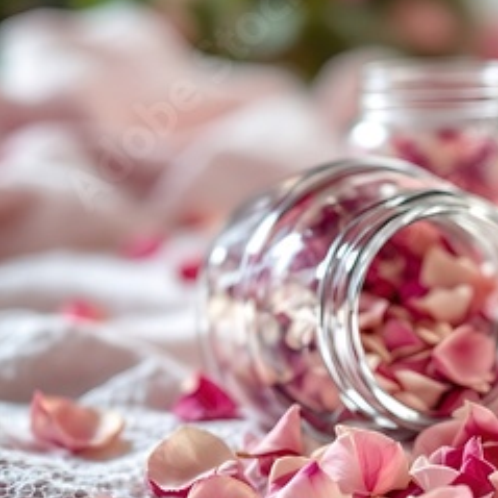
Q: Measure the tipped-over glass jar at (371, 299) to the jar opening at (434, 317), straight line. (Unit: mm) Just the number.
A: 18
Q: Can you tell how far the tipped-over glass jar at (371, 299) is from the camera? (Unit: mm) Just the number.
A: 603
